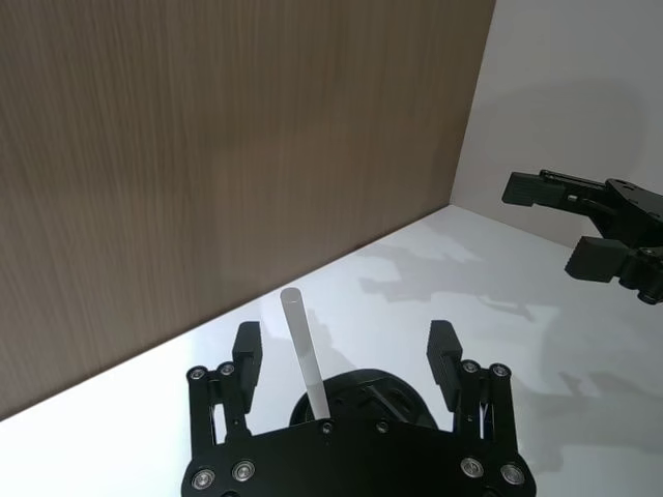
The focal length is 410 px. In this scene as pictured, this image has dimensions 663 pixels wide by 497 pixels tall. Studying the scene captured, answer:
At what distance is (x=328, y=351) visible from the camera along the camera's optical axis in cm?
43.0

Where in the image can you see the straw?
(301, 352)

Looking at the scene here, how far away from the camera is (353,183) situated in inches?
22.06

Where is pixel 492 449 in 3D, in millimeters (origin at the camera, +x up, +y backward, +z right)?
(-59, -120, 48)

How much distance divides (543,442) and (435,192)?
1.644ft

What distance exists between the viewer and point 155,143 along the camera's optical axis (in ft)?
1.085

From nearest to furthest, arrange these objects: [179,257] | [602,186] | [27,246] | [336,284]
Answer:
[602,186] → [27,246] → [179,257] → [336,284]

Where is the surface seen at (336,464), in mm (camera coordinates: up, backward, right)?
(-63, -120, 2)

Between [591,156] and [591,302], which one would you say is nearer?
[591,302]

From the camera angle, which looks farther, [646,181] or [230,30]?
[646,181]

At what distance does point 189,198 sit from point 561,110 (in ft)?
1.912

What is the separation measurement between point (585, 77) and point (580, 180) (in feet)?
1.525

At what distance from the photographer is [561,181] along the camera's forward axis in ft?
0.801

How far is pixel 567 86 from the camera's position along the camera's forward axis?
2.022 feet

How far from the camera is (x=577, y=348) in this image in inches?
18.29

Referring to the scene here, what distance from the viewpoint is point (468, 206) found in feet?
2.648

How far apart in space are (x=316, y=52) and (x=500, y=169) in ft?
1.502

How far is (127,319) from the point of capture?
0.379m
